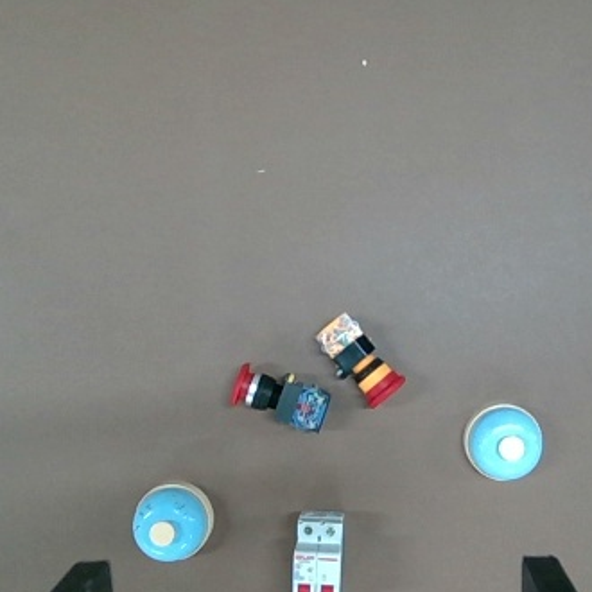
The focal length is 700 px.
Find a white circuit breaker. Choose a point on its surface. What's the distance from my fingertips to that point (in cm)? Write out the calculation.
Where the fingertips would meet: pixel (317, 571), depth ≈ 16.4 cm
White circuit breaker: pixel (316, 571), depth ≈ 52.3 cm
Forward = object depth - fingertip depth = 52.3 - 16.4 = 35.9 cm
Right of the fingertips ≈ -2.4 cm
Down from the fingertips ≈ 13.1 cm
Total distance = √(forward² + right² + down²) = √(35.9² + (-2.4)² + 13.1²) = 38.3 cm
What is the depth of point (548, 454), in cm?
58.7
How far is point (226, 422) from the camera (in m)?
0.59
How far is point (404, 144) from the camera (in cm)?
59.0
